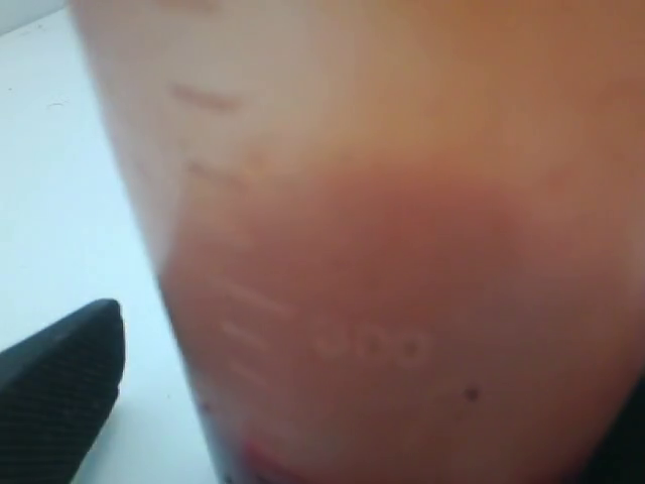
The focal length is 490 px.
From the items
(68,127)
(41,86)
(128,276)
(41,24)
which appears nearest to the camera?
(128,276)

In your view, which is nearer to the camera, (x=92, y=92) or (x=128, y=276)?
(x=128, y=276)

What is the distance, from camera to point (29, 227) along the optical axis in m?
0.19

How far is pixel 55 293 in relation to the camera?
0.16 metres

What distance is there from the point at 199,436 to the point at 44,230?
0.11 metres

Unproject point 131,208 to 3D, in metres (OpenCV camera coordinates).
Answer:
(-0.072, -0.004, 0.189)

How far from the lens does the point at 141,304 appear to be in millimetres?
154

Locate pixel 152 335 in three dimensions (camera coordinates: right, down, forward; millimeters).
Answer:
(-49, 33, 144)

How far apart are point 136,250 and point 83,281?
2.0 cm

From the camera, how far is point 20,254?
0.17 meters

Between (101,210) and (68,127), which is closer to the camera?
(101,210)

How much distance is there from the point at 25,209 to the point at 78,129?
0.06m

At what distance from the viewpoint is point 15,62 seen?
0.32 metres

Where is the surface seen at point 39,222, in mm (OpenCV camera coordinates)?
(-105, 1, 188)

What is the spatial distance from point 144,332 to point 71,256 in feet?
0.16

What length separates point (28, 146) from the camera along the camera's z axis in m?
0.23

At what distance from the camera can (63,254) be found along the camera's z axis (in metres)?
0.17

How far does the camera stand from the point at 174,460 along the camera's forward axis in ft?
0.38

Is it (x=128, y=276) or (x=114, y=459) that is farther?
(x=128, y=276)

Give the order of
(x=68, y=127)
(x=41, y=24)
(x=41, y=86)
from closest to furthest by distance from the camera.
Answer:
(x=68, y=127) < (x=41, y=86) < (x=41, y=24)

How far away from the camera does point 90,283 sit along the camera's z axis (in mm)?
161
